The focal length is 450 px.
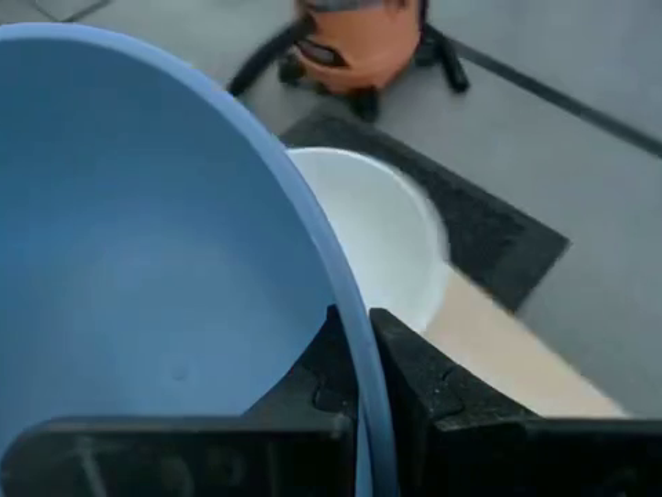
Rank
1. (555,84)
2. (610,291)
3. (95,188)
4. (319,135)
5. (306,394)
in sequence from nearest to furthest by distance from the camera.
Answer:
(306,394) → (95,188) → (319,135) → (610,291) → (555,84)

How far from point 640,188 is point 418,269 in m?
1.548

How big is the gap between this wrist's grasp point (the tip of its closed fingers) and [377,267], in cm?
15.8

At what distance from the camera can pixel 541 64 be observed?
1.800m

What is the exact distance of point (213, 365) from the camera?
0.477ft

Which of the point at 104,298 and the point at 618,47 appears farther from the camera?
the point at 618,47

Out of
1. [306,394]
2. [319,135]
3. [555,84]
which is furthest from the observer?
[555,84]

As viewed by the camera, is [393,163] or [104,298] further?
[393,163]

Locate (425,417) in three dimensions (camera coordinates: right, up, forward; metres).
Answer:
(0.013, -0.023, 0.061)

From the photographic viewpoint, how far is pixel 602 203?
1.435 meters

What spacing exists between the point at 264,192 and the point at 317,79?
1.674 m

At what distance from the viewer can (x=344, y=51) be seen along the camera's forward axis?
1.541m

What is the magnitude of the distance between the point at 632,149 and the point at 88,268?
180.9cm

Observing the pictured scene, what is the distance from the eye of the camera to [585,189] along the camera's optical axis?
146.9cm

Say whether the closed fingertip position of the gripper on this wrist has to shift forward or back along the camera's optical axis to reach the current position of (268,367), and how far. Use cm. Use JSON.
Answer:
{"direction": "forward", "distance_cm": 2.8}

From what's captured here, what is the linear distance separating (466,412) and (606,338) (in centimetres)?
137.8

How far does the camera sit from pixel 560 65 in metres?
1.785

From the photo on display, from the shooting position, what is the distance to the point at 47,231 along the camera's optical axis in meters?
0.147

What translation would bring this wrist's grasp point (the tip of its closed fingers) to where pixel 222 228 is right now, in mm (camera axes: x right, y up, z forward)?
(-41, 25, 27)

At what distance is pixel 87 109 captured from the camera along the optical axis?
0.121 m

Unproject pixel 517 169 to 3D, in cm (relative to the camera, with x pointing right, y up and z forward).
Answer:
(63.8, 27.1, 154.0)

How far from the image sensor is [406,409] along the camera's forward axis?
69 mm

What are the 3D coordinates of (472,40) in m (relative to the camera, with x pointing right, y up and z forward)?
(0.601, 0.884, 1.911)

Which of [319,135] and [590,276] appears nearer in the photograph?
[319,135]

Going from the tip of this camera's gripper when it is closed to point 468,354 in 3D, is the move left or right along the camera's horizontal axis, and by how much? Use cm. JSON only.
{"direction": "right", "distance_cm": 7.7}

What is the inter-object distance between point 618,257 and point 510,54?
977 mm

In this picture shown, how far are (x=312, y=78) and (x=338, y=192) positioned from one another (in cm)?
156.2
